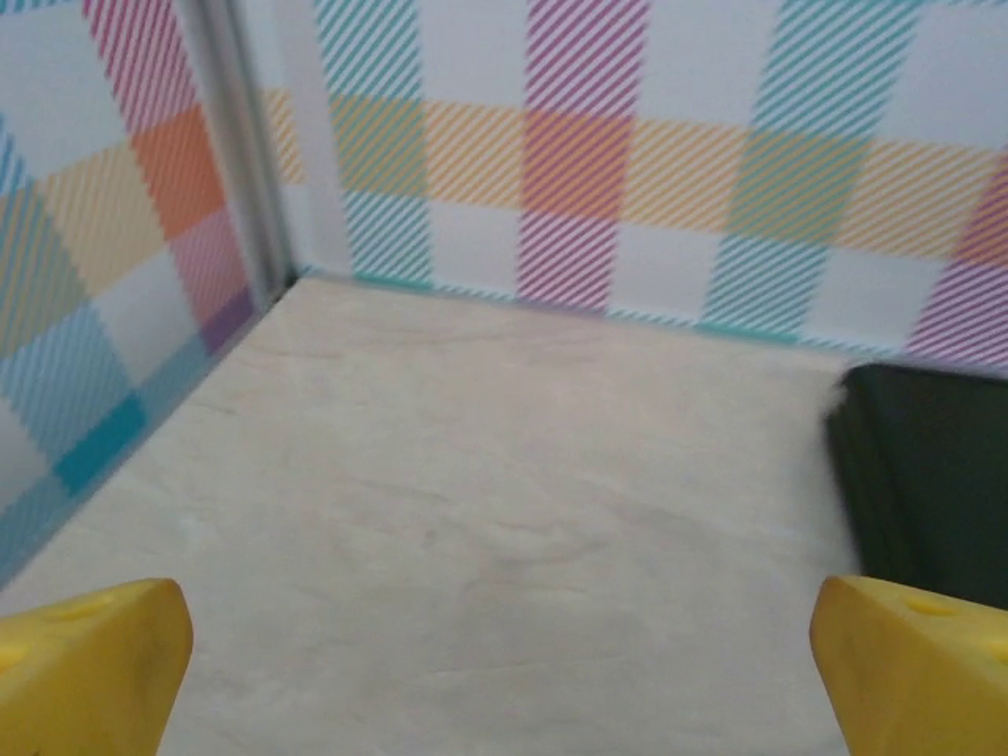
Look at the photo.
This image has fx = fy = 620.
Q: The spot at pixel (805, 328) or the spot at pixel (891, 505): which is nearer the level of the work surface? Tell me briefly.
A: The one that's lower is the spot at pixel (805, 328).
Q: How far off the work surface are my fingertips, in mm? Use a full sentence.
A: The tool tip's height over the work surface is 229 mm.
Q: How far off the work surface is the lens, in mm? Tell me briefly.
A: The lens's height over the work surface is 315 mm.
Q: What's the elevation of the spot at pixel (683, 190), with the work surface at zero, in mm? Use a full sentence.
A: Measured up from the work surface, the spot at pixel (683, 190) is at 111 mm.
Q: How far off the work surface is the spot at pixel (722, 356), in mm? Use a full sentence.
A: The spot at pixel (722, 356) is 0 mm above the work surface.
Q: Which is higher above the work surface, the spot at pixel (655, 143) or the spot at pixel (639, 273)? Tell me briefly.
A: The one that's higher is the spot at pixel (655, 143).
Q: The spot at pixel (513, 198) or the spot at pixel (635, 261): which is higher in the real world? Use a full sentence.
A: Of the spot at pixel (513, 198) and the spot at pixel (635, 261), the spot at pixel (513, 198) is higher.
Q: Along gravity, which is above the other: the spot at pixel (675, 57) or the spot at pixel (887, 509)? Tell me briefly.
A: The one that's higher is the spot at pixel (675, 57).
